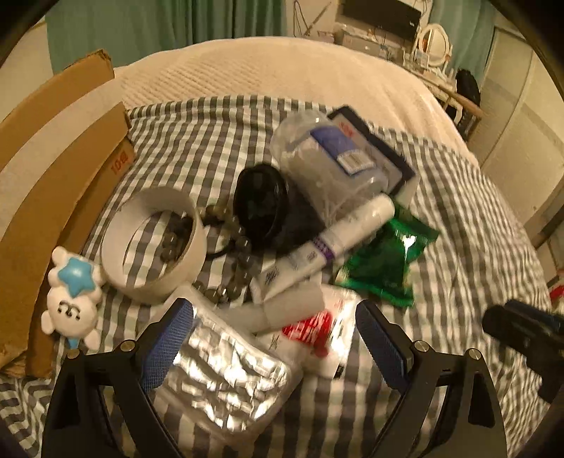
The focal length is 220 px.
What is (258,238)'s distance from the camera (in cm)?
15.1

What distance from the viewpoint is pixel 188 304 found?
10.0 cm

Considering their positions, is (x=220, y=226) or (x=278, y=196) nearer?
(x=278, y=196)

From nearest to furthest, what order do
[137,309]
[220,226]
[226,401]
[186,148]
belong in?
[226,401], [137,309], [220,226], [186,148]

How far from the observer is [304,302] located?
0.128 m

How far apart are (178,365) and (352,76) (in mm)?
470

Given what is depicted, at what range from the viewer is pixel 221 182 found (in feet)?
0.627

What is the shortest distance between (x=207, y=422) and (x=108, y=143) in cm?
23.6

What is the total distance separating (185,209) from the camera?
158mm

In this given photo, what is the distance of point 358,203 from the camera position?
0.134 m

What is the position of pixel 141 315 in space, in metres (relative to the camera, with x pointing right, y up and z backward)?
(-0.090, -0.051, -0.123)

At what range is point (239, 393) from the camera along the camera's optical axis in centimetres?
9.8

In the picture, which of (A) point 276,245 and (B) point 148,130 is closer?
(A) point 276,245

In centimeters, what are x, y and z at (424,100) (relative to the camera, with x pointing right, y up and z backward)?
(34.4, 32.1, -32.4)

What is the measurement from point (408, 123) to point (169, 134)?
370 millimetres

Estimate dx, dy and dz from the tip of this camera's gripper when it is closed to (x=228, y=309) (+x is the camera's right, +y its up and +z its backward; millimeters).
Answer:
(-28, -9, 0)

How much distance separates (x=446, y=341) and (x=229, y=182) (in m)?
0.238

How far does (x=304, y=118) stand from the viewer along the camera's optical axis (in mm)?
148

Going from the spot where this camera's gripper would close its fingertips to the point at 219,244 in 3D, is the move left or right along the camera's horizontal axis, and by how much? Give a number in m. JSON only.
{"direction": "left", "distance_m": 0.041}

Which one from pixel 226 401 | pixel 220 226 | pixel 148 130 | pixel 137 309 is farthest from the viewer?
pixel 148 130

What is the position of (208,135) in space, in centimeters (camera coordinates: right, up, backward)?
(-7.6, 12.2, -22.3)

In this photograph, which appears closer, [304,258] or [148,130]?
[304,258]

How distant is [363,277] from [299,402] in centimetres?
9.9

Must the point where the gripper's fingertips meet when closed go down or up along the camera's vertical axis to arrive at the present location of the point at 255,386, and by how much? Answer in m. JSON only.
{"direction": "down", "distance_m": 0.047}

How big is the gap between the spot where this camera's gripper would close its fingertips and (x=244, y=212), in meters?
0.066

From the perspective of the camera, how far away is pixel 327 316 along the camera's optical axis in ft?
0.442

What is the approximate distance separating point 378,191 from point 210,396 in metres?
0.168
